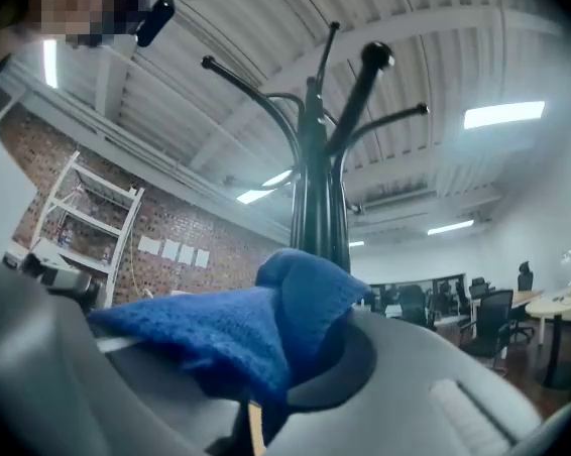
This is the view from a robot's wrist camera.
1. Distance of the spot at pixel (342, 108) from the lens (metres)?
The camera is 1.3 metres from the spot at pixel (342, 108).
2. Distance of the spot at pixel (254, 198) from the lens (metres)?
The camera is 2.2 metres from the spot at pixel (254, 198).
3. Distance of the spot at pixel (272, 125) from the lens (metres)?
The camera is 1.7 metres from the spot at pixel (272, 125).
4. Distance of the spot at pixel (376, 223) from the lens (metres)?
The camera is 3.2 metres from the spot at pixel (376, 223).
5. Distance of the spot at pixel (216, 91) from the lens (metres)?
The camera is 1.2 metres from the spot at pixel (216, 91).
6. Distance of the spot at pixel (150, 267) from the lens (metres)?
The camera is 1.8 metres from the spot at pixel (150, 267).
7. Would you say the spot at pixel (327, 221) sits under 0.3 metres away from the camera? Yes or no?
yes
